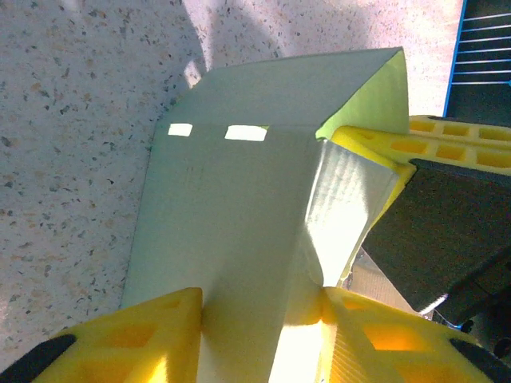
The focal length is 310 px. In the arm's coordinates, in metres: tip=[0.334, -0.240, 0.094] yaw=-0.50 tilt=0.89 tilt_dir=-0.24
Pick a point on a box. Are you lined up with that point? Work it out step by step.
Box: at (232, 224)
Spot straight below the gripper: (198, 272)
Error right in the picture ≈ 0.000 m
Error up in the picture ≈ 0.023 m
Picture right, in the arm's axes = (cos(yaw), sin(yaw)) = (cos(-0.50), sin(-0.50)) = (0.878, -0.479)
Picture up, in the arm's axes = (-sin(yaw), cos(yaw)) = (0.479, 0.878)
Move = error right · picture right + error up · picture up = 0.000 · (0.878, -0.479) + 0.023 · (0.479, 0.878) = (0.011, 0.020) m
Target = tip + move = (0.334, -0.240) + (0.011, 0.020) = (0.345, -0.220) m
Length of the move = √(0.011² + 0.020²) = 0.023 m
Lined up (within 0.02 m)? 0.023 ≥ 0.02, so no
